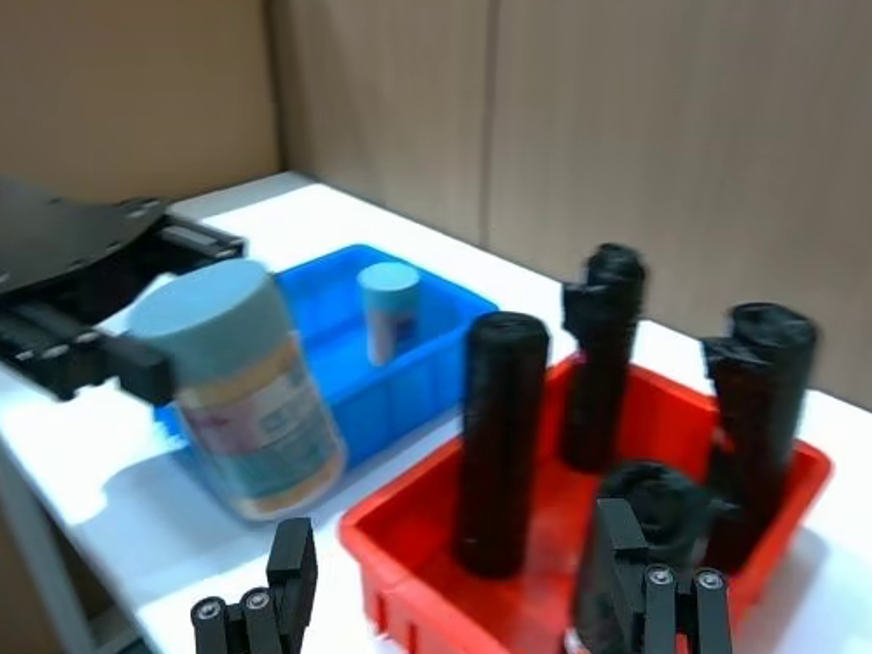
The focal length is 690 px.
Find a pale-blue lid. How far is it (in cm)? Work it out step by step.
Pixel: (219, 317)
Opposite edges: (156, 347), (278, 294)
Size in the image = sqrt((278 - 156)^2 + (347 - 294)^2) = 133 px
Real size: about 4.0 cm
Depth = focal length * real size / size in the image = 690 * 4.0 / 133 = 20.8 cm
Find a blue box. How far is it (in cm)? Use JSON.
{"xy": [378, 401], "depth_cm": 48.0}
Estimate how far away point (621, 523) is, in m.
0.151
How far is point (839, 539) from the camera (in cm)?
44.5
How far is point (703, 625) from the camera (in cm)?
12.7
